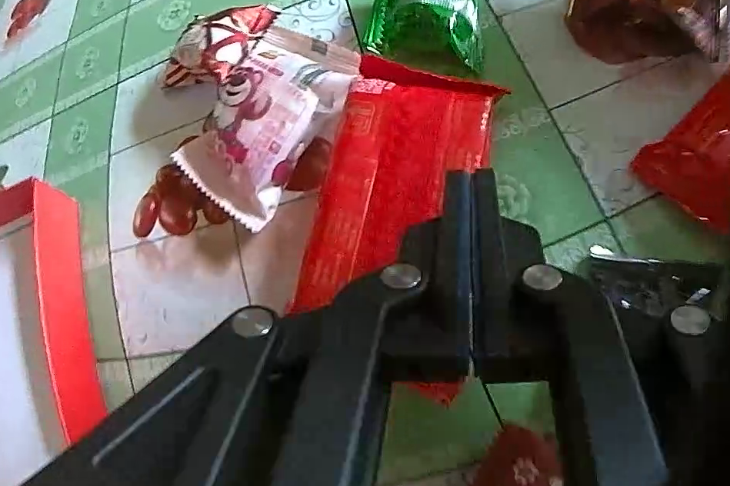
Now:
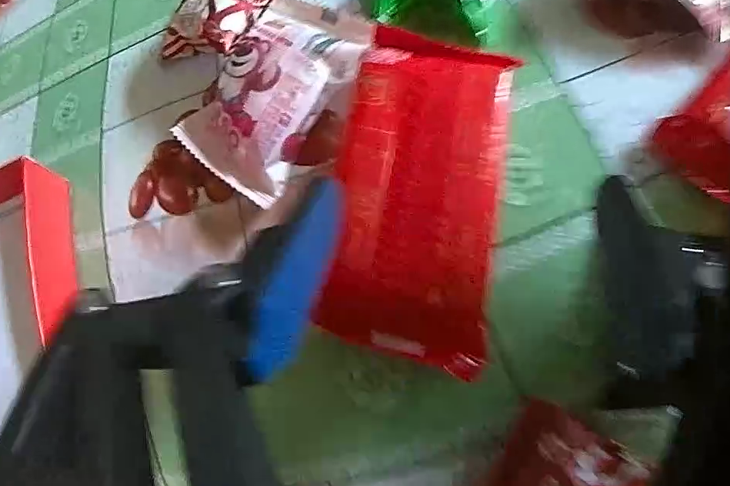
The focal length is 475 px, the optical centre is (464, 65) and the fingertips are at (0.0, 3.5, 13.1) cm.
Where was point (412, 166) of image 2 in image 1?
[394, 193]
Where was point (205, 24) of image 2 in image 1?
[203, 55]
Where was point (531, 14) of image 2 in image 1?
[522, 40]
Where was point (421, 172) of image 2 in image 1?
[403, 200]
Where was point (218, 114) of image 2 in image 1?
[214, 141]
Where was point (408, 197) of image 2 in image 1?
[390, 224]
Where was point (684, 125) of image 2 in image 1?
[674, 151]
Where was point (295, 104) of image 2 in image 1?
[285, 133]
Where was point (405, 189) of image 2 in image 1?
[386, 216]
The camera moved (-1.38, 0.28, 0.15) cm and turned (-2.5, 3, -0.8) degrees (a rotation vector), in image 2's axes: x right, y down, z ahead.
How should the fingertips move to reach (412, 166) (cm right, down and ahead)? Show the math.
Match in image 1: (394, 193)
Lens distortion: small
Corrected for the turn = (394, 193) rotated by (2.5, -3, 0.8) degrees = (368, 171)
Parallax in x = 368 - 412 = -44 px
Pixels from centre = 368 - 464 = -96 px
Depth = (focal length * move right - pixels from centre * move ahead) / parallax = (475 * (-1.38) - (-96) * 0.15) / (-44) = (-655.5 - (-14.4)) / (-44) = -641.1 / (-44) = 14.6 cm
Right of the camera = (x - centre x) * depth / focal length = (412 - 464) * 14.6 / 475 = -1.6 cm
Down from the camera = (y - centre y) * depth / focal length = (166 - 65) * 14.6 / 475 = 3.1 cm
From the fingertips = (right, down, depth) - fingertips = (-1.6, 3.1, 14.6) - (0.0, 3.5, 13.1) = (-1.6, -0.4, 1.5) cm
Would the fingertips close on that exact spot? no
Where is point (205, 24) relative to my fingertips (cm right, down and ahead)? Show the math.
Match in image 1: (203, 55)
Lens distortion: large, but it mostly cancels out here
Corrected for the turn = (203, 55) rotated by (2.5, -3, 0.8) degrees = (169, 30)
Parallax in x = 169 - 205 = -36 px
Pixels from centre = 169 - 464 = -295 px
Depth = (focal length * move right - pixels from centre * move ahead) / parallax = (475 * (-1.38) - (-295) * 0.15) / (-36) = (-655.5 - (-44.25)) / (-36) = -611.25 / (-36) = 17.0 cm
Right of the camera ~ -10.4 cm
Down from the camera ~ -1.7 cm
From the fingertips = (right, down, depth) - fingertips = (-10.4, -1.7, 17.0) - (0.0, 3.5, 13.1) = (-10.4, -5.2, 3.9) cm
Would the fingertips close on that exact spot? no
